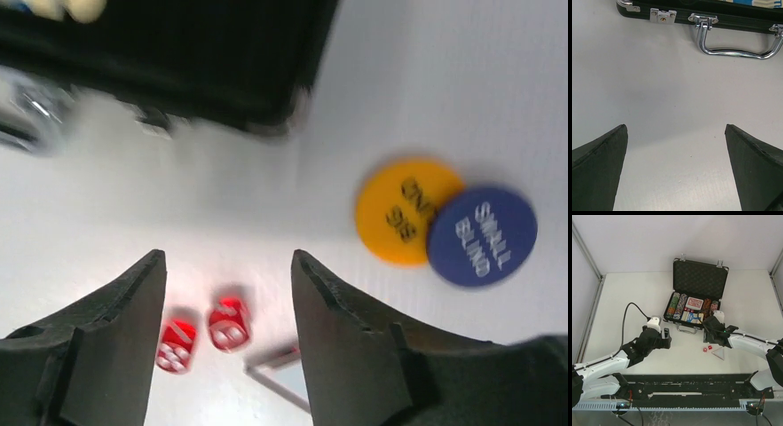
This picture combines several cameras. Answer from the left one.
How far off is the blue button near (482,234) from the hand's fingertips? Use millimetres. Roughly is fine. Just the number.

109

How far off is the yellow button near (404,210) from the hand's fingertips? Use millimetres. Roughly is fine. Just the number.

80

